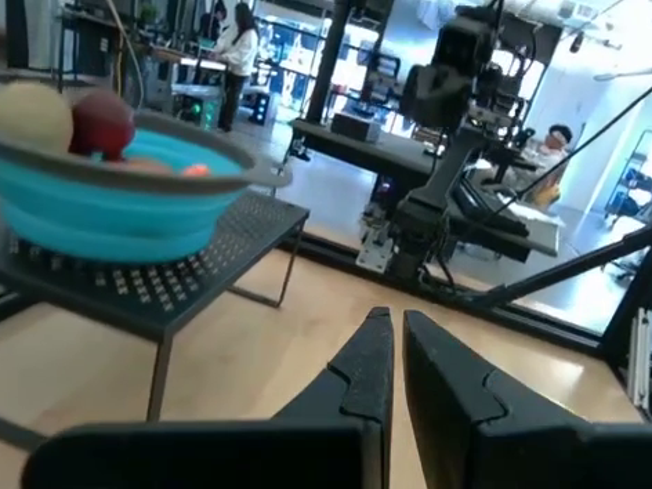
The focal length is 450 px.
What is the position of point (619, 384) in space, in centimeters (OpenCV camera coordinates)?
(43.8, 20.9, 63.5)

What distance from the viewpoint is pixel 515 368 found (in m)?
0.603

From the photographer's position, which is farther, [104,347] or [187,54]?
[187,54]

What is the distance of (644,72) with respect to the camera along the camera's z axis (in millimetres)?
3891

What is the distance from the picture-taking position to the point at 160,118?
416mm

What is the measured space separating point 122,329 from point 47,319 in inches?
9.41

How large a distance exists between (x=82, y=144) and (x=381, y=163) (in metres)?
0.928

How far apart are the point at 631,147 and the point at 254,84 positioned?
3.740m

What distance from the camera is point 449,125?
0.481 m

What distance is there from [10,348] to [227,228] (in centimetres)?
21.3

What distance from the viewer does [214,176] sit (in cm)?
27.8

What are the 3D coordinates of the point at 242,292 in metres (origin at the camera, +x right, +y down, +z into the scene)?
(-0.109, 0.063, 0.598)

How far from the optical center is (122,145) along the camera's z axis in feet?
1.141

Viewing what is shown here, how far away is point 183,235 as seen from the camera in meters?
0.308

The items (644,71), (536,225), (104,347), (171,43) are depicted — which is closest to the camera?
(104,347)

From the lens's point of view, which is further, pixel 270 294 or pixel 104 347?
pixel 270 294

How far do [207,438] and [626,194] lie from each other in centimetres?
494.4

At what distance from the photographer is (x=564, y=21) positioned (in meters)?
3.922

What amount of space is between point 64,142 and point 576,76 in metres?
4.801

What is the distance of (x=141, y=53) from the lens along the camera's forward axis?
15.299ft

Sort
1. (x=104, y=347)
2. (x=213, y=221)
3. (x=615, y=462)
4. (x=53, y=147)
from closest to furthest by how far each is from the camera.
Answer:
(x=615, y=462) < (x=53, y=147) < (x=213, y=221) < (x=104, y=347)

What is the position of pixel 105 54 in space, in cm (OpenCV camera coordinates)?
(-224.5, -194.3, 469.6)

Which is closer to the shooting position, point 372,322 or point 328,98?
point 372,322
